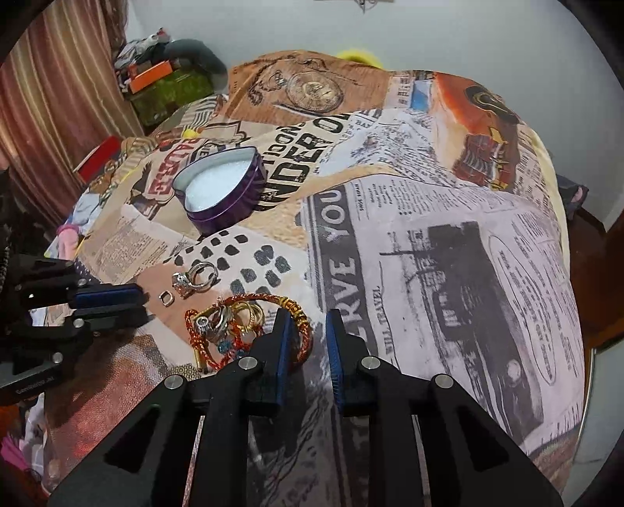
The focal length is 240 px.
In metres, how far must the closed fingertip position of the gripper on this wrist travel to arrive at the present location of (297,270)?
0.033

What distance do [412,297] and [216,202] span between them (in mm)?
179

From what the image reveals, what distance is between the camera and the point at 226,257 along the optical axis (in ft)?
0.495

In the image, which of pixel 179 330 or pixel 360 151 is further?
pixel 360 151

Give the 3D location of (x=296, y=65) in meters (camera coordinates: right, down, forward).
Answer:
(-0.018, -0.461, 0.440)

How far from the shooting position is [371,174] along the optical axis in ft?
0.596

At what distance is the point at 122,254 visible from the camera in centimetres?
21.5

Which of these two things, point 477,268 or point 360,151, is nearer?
point 477,268

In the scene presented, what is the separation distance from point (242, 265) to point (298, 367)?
0.072 meters

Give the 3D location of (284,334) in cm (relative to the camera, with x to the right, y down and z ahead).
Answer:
(-0.8, 3.2, 9.7)

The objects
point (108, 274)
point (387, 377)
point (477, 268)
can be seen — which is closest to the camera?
point (387, 377)

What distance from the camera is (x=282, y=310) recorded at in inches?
4.45

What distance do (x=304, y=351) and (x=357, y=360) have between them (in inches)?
1.53

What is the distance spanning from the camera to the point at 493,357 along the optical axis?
105mm

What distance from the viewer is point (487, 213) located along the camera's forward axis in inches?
6.64

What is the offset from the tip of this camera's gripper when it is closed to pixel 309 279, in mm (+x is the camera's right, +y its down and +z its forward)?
(2, -24, 11)

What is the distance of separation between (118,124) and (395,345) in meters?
2.015

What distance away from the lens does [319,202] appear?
167 mm

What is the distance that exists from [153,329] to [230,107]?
50.7 cm

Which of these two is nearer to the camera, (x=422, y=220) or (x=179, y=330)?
(x=179, y=330)

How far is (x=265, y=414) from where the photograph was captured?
0.064 meters

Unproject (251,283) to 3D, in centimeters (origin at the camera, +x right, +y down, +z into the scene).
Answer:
(-3.1, 1.5, 14.2)

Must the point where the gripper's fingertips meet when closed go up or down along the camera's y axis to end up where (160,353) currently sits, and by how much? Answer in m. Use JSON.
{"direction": "down", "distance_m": 0.018}

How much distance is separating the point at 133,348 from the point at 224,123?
1.624 ft

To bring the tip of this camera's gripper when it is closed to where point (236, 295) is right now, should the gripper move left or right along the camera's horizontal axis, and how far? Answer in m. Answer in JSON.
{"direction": "left", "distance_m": 0.041}

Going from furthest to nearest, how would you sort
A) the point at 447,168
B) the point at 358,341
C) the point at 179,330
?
1. the point at 447,168
2. the point at 179,330
3. the point at 358,341

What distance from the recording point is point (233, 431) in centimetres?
4.9
